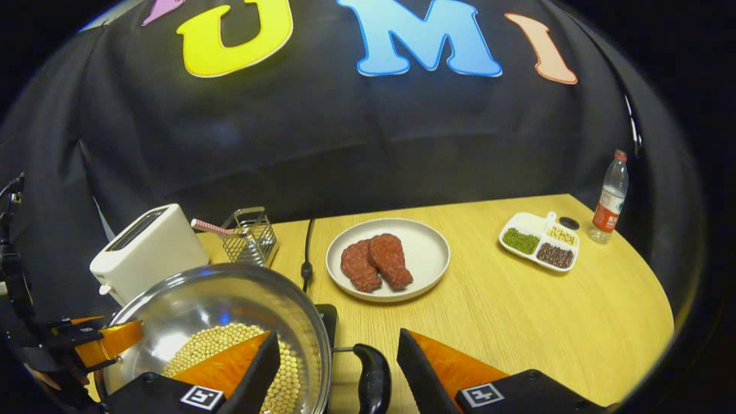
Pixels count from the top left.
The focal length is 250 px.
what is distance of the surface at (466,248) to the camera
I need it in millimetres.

407

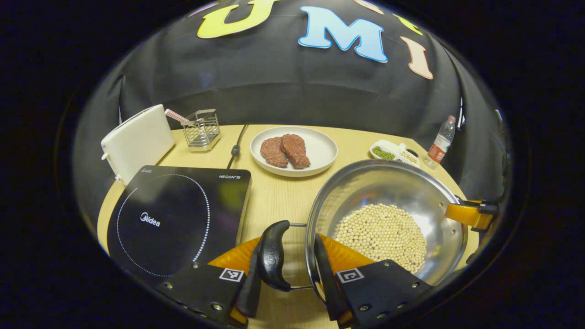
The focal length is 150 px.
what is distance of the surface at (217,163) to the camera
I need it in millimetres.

330

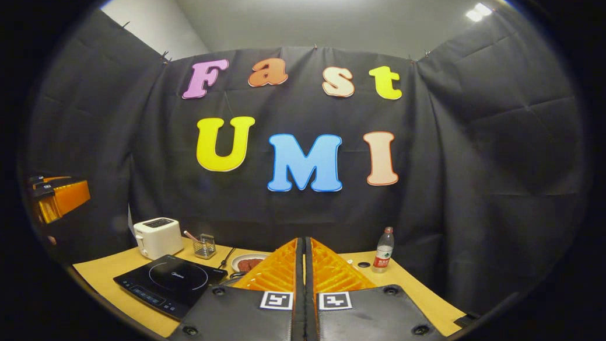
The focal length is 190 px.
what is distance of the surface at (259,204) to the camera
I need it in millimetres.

858

